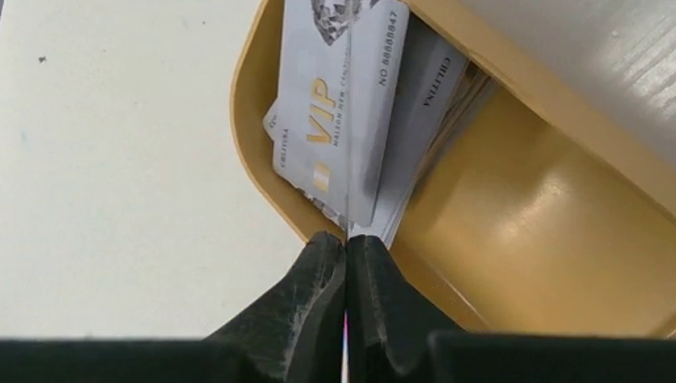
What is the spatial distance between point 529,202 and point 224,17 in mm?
182

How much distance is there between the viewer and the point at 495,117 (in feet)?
0.670

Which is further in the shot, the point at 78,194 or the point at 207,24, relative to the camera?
the point at 78,194

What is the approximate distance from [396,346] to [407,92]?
4.99 inches

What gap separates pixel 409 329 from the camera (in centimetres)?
8.5

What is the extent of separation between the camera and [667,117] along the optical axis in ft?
0.565

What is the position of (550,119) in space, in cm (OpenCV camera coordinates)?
(5.8, -2.0, 15.1)

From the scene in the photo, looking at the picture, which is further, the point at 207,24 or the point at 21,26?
the point at 21,26

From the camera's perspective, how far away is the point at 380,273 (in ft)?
0.369

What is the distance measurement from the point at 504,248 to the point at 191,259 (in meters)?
0.211

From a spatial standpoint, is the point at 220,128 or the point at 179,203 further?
the point at 179,203

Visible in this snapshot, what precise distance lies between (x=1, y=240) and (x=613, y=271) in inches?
22.34

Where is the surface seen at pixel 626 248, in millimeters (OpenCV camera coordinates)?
(95, 19, 184)

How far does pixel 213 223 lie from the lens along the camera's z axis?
335 mm

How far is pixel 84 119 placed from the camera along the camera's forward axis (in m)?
0.409

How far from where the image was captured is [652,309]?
0.598 ft

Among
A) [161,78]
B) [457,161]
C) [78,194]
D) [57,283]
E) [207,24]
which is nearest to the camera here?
[457,161]

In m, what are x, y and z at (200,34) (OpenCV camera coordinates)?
(-0.074, -0.085, 0.307)

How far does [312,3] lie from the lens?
0.648 feet

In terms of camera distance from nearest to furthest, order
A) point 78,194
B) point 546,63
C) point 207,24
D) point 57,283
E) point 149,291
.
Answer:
point 546,63 → point 207,24 → point 149,291 → point 78,194 → point 57,283

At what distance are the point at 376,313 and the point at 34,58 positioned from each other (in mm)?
441

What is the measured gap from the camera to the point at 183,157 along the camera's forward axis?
13.44 inches

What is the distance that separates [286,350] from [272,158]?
166 millimetres
